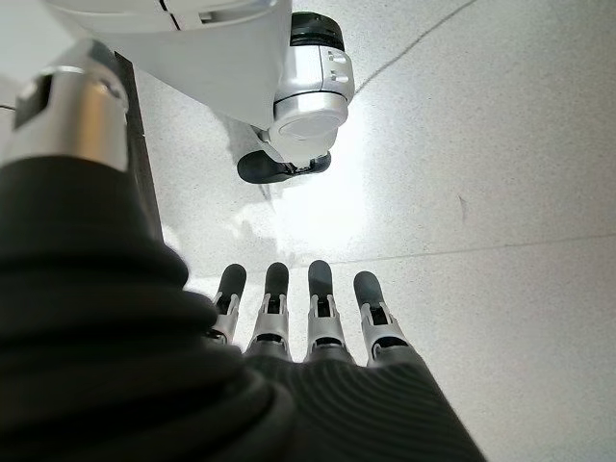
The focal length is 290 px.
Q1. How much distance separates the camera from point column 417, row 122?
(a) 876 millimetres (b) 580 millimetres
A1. b

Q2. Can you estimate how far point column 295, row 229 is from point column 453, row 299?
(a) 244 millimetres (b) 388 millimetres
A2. b

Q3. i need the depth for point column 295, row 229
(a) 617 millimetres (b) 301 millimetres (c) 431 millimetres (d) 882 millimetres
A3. a

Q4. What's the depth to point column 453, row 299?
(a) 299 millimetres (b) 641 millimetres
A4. b

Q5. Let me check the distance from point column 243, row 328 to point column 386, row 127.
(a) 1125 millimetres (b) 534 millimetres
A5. b

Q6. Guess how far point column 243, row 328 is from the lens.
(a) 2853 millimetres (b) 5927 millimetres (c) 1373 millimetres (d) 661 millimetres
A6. d

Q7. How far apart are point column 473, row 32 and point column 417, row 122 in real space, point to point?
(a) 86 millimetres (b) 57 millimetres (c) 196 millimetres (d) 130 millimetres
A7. c

